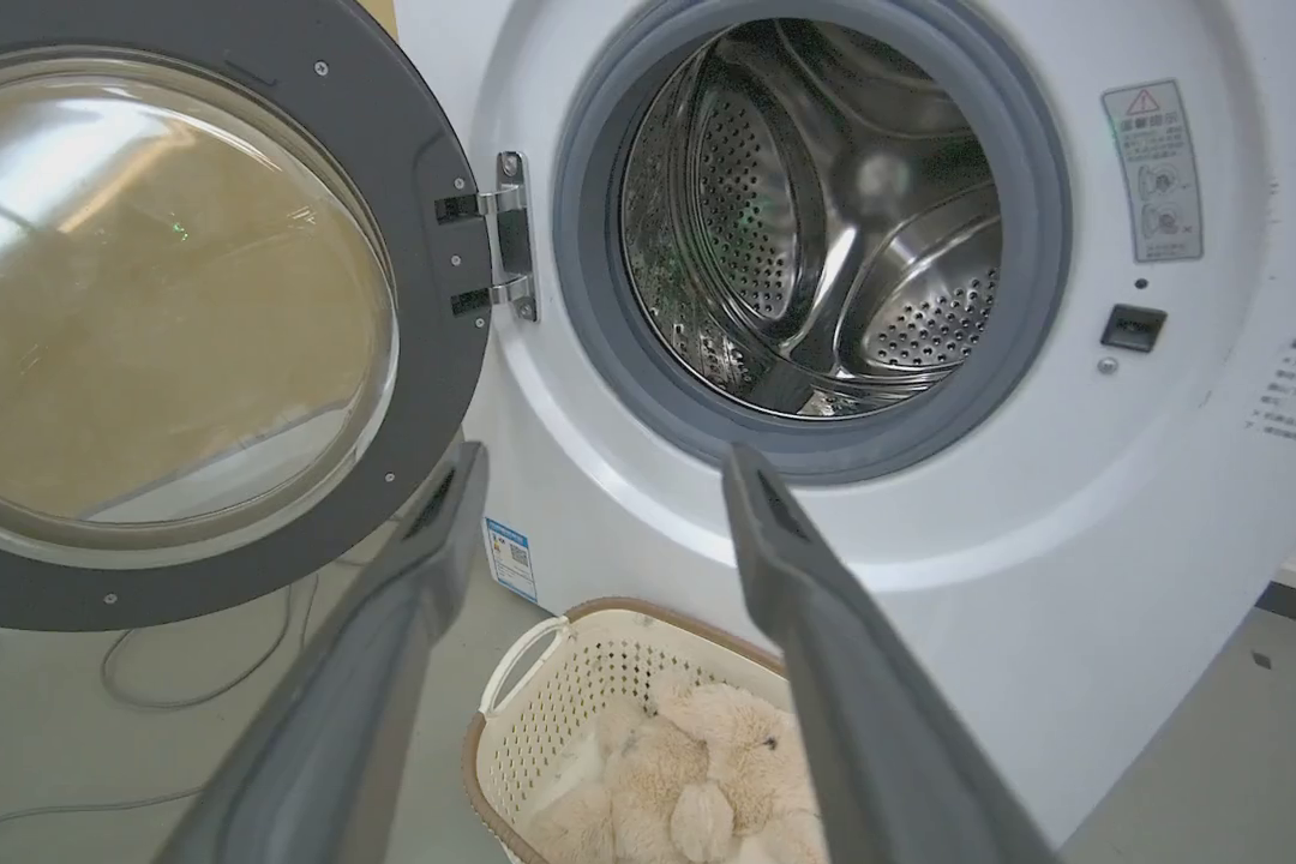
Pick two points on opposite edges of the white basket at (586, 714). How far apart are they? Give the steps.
True size ≈ 25.5 cm
Endpoints: (466, 791), (720, 631)
Size in pixels = sqrt((720 - 466)^2 + (791 - 631)^2) = 300 px
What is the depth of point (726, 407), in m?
0.524
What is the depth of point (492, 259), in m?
0.501
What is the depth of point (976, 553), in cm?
38.4
